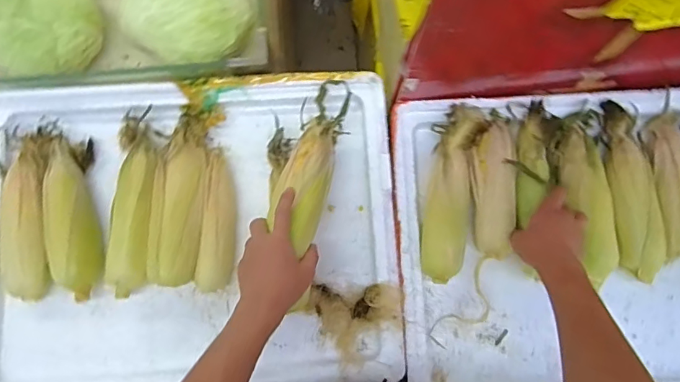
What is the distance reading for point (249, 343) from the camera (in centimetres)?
51.0

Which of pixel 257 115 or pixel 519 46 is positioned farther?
pixel 257 115

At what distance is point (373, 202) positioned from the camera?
709 millimetres

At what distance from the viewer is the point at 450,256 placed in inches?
26.12

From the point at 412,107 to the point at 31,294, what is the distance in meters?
0.600

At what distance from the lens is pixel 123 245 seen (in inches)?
25.86

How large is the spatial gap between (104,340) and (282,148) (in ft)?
1.192

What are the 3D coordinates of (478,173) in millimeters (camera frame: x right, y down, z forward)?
(199, -25, 703)

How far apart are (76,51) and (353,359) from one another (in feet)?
1.965

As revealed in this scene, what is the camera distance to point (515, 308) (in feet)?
2.311

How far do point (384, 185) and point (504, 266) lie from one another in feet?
0.690

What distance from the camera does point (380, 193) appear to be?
0.705 metres

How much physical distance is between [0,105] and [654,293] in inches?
38.66

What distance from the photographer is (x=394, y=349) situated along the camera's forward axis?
663 mm

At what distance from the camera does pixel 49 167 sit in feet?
2.254

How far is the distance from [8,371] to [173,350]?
212 mm

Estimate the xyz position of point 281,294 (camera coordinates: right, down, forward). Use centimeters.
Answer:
(-6.7, 11.7, 55.5)

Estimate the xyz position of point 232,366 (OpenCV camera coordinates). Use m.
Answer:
(-0.107, 0.175, 0.486)

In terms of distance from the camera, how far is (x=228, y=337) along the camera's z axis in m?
0.516
